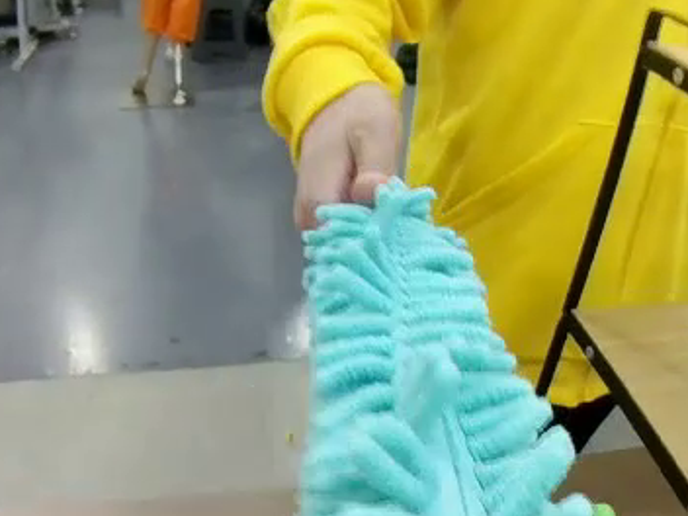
Which is the closer of the two, the spot at <86, 247> or the spot at <153, 477>? Reply in plain English.

Going with the spot at <153, 477>.

Distance from camera: which is greater, the spot at <12, 333> or the spot at <280, 257>? Reply in plain English.

Looks like the spot at <280, 257>.

In the actual world, the spot at <30, 235> is how far from the spot at <12, 333>? Reply in plain English.

roughly 2.1 feet

How far away does the spot at <548, 296> sit from the point where this was shot? Reply in plain English.

Roughly 2.2 feet from the viewpoint.

How far away from the viewer does the spot at <638, 309> sit? Reply in plain English.

It's about 1.5 feet away.

depth from camera for the spot at <30, 235>
Reply in plain English.

Around 8.6 feet.

